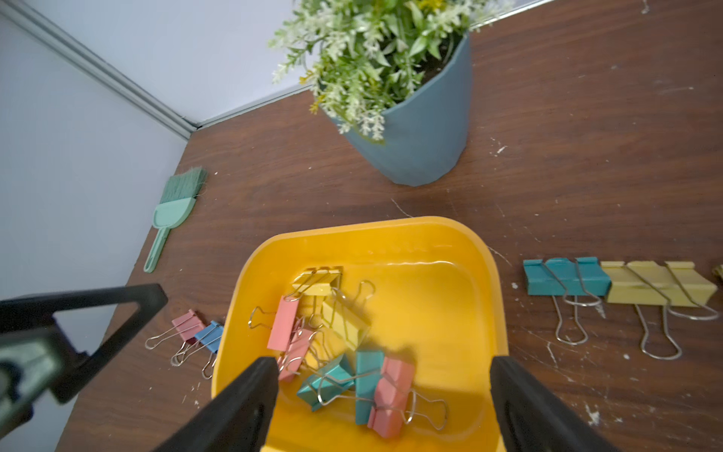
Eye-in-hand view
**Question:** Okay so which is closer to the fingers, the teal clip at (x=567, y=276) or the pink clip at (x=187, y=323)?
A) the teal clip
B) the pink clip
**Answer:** A) the teal clip

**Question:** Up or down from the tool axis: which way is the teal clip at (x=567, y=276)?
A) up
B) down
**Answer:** B) down

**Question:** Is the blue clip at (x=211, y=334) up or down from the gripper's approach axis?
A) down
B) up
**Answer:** A) down

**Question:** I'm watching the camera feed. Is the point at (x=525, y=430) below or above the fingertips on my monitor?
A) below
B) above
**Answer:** A) below

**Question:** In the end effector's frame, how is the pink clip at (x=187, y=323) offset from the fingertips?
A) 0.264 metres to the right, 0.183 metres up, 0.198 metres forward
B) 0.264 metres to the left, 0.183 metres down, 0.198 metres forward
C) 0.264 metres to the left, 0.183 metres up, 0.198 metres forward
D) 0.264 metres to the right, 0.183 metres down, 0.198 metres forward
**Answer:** B) 0.264 metres to the left, 0.183 metres down, 0.198 metres forward

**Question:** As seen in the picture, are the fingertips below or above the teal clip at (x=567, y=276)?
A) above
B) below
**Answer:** B) below

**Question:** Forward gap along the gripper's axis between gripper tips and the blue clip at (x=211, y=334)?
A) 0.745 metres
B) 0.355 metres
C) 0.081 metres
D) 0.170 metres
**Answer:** D) 0.170 metres

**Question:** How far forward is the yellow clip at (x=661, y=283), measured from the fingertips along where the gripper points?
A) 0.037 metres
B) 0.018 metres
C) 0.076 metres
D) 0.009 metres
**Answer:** C) 0.076 metres

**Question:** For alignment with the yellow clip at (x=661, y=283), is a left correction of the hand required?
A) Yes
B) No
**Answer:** B) No

